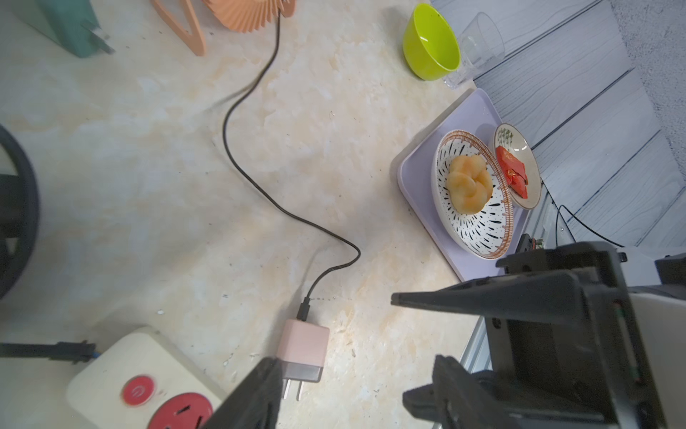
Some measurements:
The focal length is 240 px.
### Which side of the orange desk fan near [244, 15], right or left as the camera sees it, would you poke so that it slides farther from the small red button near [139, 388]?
left

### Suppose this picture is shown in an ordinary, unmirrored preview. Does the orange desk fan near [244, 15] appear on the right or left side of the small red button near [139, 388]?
right

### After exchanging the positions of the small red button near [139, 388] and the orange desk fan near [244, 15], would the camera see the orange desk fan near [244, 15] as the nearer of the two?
yes

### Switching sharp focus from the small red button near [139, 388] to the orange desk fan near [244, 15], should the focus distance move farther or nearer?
farther

